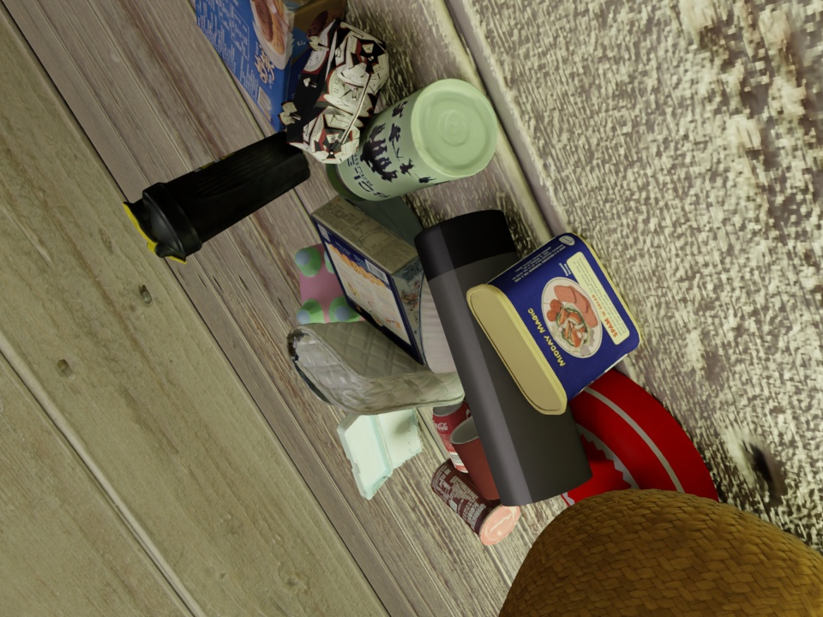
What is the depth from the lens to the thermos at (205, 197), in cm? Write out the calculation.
Opposite edges: (149, 249), (299, 149)
True size across the view ≈ 22.8 cm
Size in the image = √((299 − 149)² + (249 − 149)²) = 180 px
Focal length ≈ 790 px
Depth = focal length × true size ÷ size in the image = 790 × 22.8 ÷ 180 = 100.1 cm
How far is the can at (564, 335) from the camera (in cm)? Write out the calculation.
Opposite edges: (518, 260), (593, 381)
True size across the view ≈ 11.2 cm
Size in the image = √((593 − 518)² + (381 − 260)²) = 142 px
Depth = focal length × true size ÷ size in the image = 790 × 11.2 ÷ 142 = 62.3 cm
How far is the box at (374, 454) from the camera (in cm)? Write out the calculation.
Opposite edges: (369, 415), (369, 500)
True size across the view ≈ 13.2 cm
Size in the image = 500 − 415 = 85 px
Depth = focal length × true size ÷ size in the image = 790 × 13.2 ÷ 85 = 122.7 cm
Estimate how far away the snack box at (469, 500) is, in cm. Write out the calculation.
Opposite edges: (431, 478), (511, 531)
True size across the view ≈ 13.8 cm
Size in the image = √((511 − 431)² + (531 − 478)²) = 96 px
Depth = focal length × true size ÷ size in the image = 790 × 13.8 ÷ 96 = 113.6 cm
